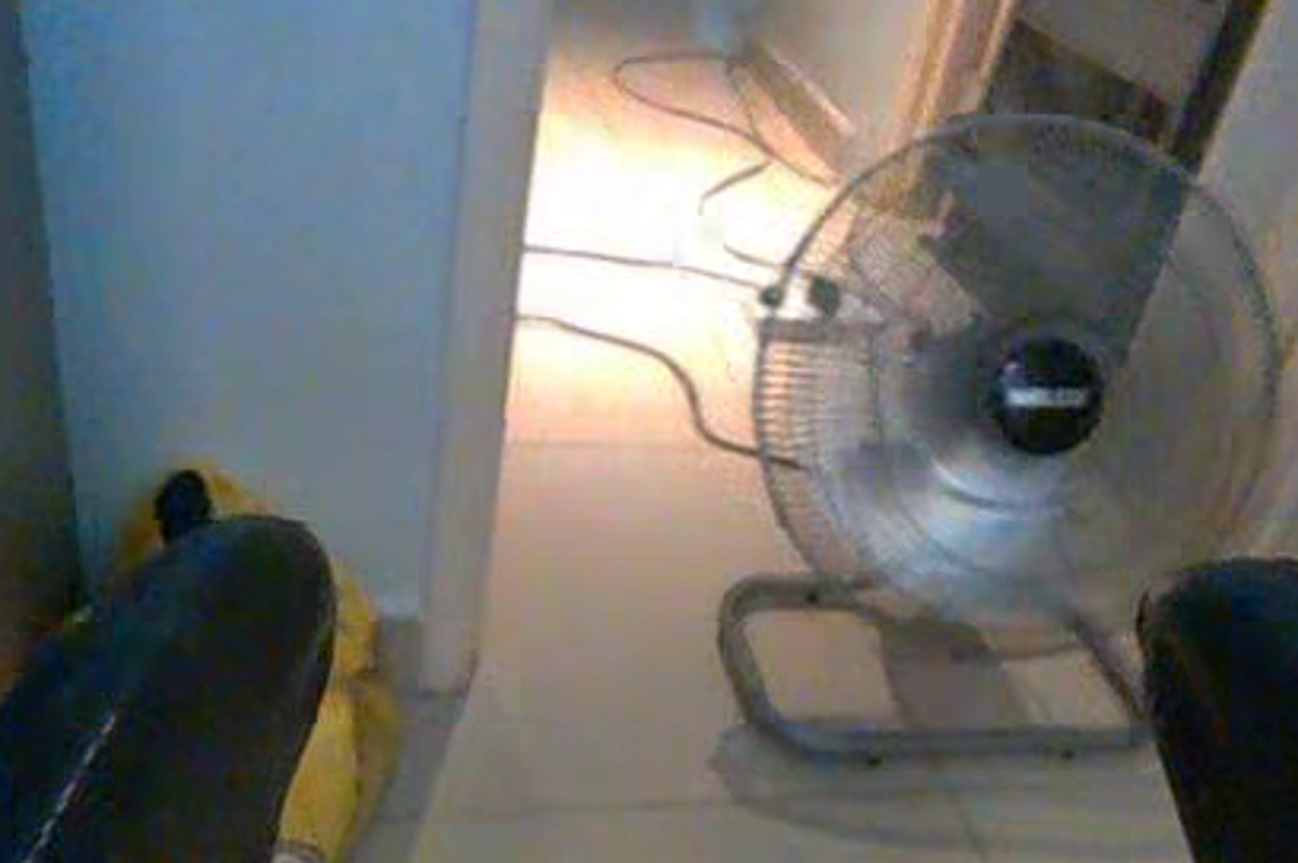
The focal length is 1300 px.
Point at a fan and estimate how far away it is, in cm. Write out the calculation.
Position in the image: (1020, 341)
Endpoints: (755, 410), (1258, 477)
Apparent size = sqrt((1258 - 755)^2 + (477 - 410)^2) = 507 px
Physical size ≈ 45.3 cm
Distance from the camera = focal length * physical size / apparent size = 1300 * 45.3 / 507 = 116.2 cm
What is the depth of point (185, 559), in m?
0.094
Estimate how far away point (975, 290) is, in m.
1.070
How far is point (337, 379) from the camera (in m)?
0.965
